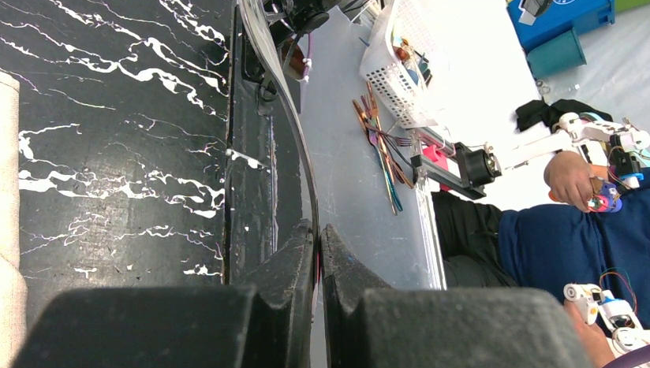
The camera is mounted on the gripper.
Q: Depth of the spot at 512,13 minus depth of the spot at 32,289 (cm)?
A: The spot at 512,13 sits deeper in the scene than the spot at 32,289, by 199.5 cm.
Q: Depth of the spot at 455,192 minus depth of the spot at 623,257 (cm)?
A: The spot at 455,192 sits deeper in the scene than the spot at 623,257, by 23.3 cm.
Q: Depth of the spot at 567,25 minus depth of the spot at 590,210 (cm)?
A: The spot at 567,25 sits deeper in the scene than the spot at 590,210, by 116.4 cm.
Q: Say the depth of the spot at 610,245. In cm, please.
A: Relative to the camera, the spot at 610,245 sits at a depth of 88.3 cm.
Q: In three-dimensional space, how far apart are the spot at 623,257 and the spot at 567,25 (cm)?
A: The distance from the spot at 623,257 to the spot at 567,25 is 187.7 cm.
